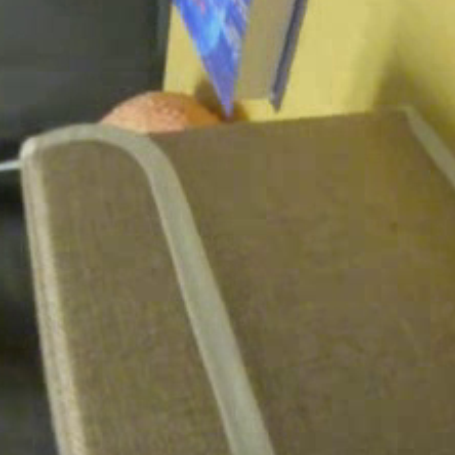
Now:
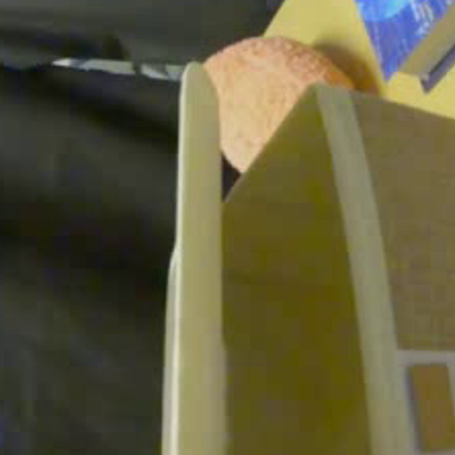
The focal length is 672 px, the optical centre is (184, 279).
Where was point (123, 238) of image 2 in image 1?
hidden
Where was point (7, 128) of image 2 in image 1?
out of view
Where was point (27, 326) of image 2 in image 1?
[26, 428]
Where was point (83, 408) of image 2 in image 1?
out of view
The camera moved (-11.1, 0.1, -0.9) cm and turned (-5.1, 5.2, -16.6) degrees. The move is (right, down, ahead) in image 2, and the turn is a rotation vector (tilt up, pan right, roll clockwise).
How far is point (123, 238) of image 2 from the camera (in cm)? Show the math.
Match in image 1: hidden, so can't triangulate
Depth ≈ 82.2 cm
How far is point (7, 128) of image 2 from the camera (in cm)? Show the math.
Match in image 1: out of view, so can't triangulate
Depth ≈ 83.8 cm
